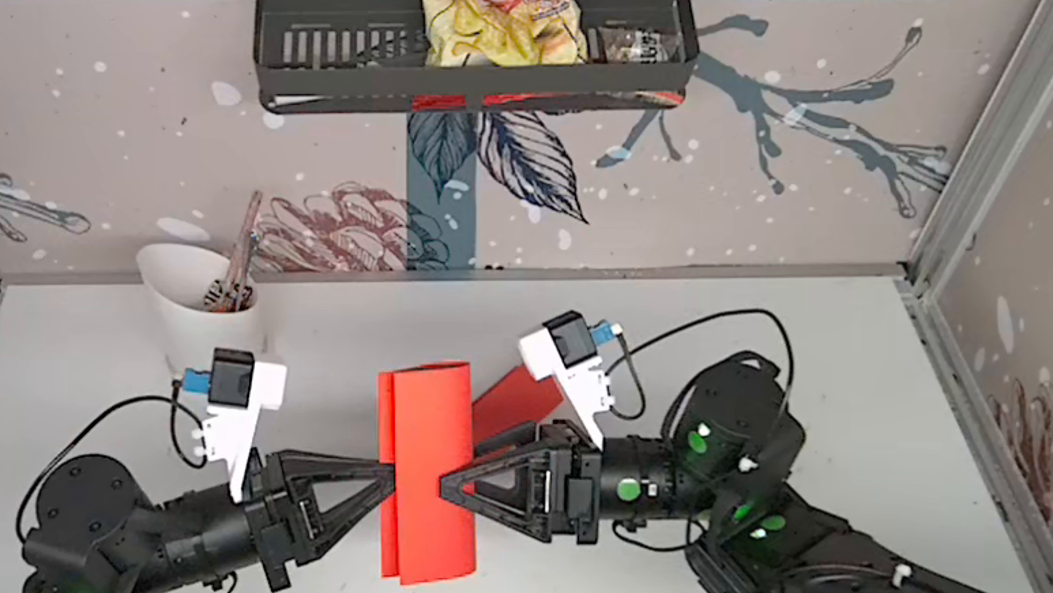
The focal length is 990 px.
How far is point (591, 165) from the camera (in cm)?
118.9
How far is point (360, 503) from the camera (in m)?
0.660
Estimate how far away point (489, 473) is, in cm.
65.0
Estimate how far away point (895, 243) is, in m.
1.254
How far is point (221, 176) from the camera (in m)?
1.178
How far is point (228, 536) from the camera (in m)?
0.628
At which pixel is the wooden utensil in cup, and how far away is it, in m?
(225, 295), 1.111 m
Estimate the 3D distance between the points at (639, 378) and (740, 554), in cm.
13.0
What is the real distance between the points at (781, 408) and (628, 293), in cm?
65.2
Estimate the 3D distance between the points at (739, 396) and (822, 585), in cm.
12.1
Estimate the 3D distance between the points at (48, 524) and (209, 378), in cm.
12.8
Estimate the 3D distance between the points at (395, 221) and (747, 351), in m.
0.661
